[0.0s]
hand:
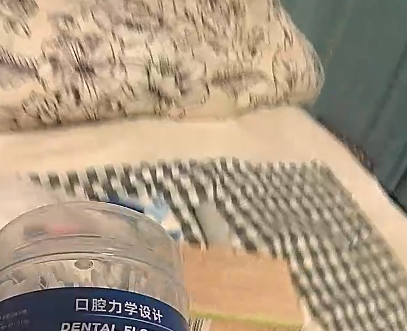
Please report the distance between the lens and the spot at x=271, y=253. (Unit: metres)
Roughly 0.352m.

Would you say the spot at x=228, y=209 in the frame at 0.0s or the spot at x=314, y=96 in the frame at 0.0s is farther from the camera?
The spot at x=314, y=96 in the frame at 0.0s.

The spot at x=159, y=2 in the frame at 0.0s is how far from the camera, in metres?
Roughly 0.532m.

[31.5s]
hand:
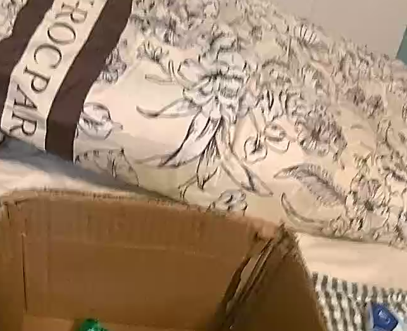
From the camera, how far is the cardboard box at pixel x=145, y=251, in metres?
Roughly 0.299m.

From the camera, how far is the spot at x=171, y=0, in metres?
Roughly 0.736m.

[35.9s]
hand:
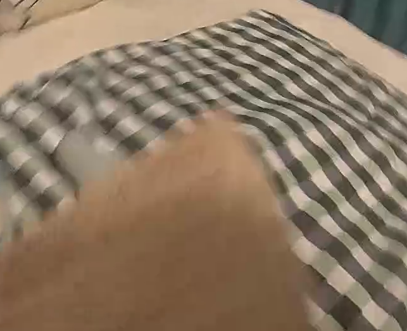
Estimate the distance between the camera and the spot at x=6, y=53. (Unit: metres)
Roughly 0.268m.

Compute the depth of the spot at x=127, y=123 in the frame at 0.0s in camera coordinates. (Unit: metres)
Roughly 0.489m.

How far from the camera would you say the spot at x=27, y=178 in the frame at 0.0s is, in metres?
Roughly 0.348m.

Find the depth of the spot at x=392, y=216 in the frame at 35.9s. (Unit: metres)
Roughly 0.185m.

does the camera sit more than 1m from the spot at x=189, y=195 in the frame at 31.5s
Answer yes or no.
No.

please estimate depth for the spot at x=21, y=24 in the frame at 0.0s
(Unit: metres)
Roughly 0.381m.

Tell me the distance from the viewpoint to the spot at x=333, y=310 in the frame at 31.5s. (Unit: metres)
Roughly 0.474m.

